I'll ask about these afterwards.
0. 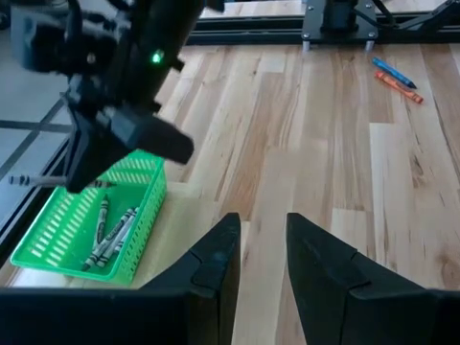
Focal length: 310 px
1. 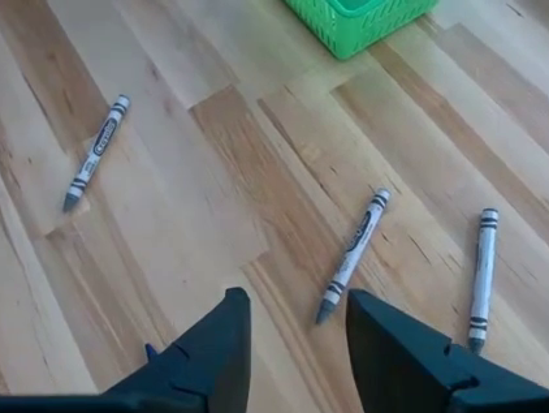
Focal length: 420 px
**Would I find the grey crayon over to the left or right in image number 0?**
left

